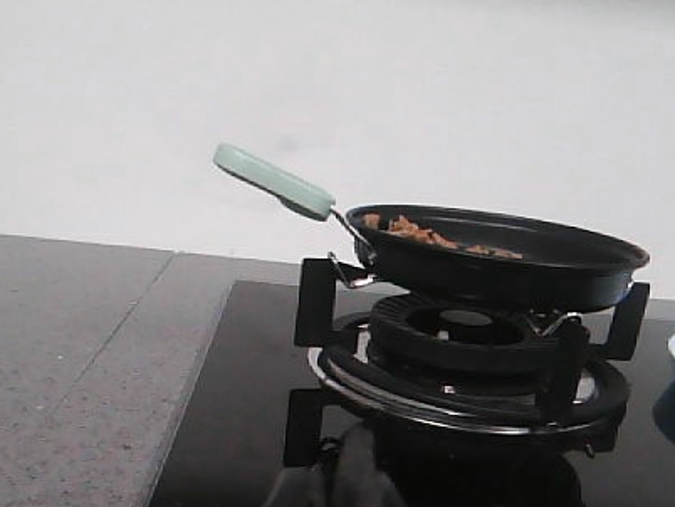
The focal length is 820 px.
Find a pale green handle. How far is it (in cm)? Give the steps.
Position in the image: (274, 178)
Edge pixels: (214, 153), (332, 212)
Apparent span = √((332 − 214)² + (212 − 153)²) = 132 px
Real span ≈ 6.5 cm
Distance = focal length × real span ÷ apparent span = 820 × 6.5 ÷ 132 = 40.4 cm
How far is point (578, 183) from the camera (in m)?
0.73
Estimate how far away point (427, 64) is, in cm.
68.9
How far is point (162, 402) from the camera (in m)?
0.41
